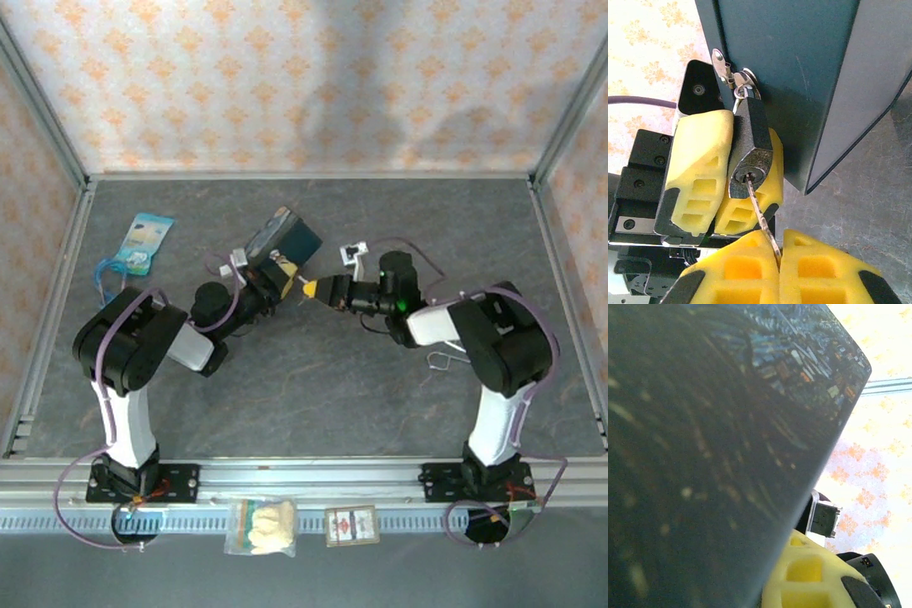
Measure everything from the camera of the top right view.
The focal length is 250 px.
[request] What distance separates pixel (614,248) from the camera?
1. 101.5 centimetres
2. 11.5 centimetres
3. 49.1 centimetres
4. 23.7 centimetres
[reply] 4. 23.7 centimetres
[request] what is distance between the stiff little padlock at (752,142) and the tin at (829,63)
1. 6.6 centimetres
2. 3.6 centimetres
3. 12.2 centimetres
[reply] 2. 3.6 centimetres
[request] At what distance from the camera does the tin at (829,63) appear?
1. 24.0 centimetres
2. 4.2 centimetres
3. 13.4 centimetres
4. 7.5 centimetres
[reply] 4. 7.5 centimetres
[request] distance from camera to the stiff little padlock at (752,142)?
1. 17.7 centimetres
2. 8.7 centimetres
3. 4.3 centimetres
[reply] 2. 8.7 centimetres
